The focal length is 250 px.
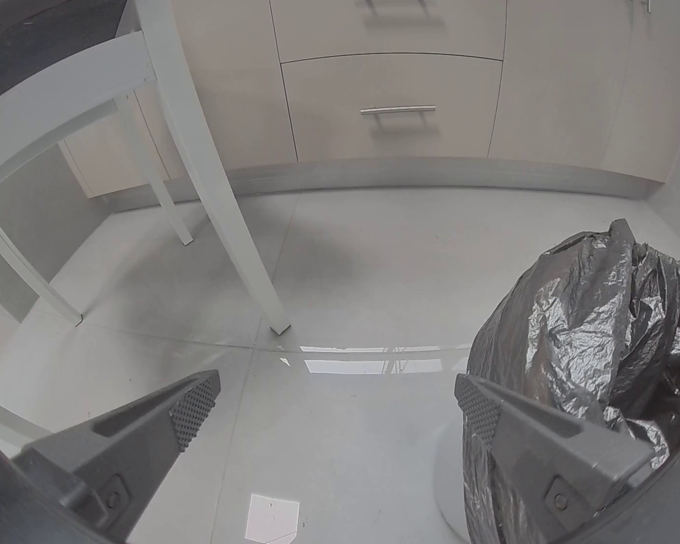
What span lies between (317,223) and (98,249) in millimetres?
691

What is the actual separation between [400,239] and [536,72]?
18.78 inches

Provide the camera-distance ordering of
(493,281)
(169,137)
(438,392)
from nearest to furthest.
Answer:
(438,392) → (493,281) → (169,137)

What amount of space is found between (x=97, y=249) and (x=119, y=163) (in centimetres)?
27.4

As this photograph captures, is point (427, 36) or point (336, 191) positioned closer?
point (427, 36)

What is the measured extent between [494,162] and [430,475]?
0.671 meters

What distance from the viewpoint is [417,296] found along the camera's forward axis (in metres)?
0.411

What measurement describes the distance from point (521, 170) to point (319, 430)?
748 millimetres

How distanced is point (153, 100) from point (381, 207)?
625 millimetres

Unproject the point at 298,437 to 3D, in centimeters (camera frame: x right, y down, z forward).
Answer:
(-4.9, 20.6, 27.9)

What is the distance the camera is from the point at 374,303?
1.340 feet

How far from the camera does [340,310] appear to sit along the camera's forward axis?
0.405 m

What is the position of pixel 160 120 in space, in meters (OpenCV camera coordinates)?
(-0.437, -0.364, 0.463)

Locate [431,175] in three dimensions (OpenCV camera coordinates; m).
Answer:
(0.241, -0.248, 0.612)

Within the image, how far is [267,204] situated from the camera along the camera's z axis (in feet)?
2.101

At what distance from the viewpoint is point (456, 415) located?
0.281 metres

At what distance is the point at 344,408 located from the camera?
302mm

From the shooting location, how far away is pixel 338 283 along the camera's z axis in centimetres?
44.4

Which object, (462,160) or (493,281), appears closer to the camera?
(493,281)

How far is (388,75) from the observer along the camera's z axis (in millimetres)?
405

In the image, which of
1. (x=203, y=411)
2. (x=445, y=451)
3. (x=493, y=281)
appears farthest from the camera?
(x=493, y=281)

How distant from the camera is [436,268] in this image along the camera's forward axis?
44.8cm

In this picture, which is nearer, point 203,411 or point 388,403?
point 203,411
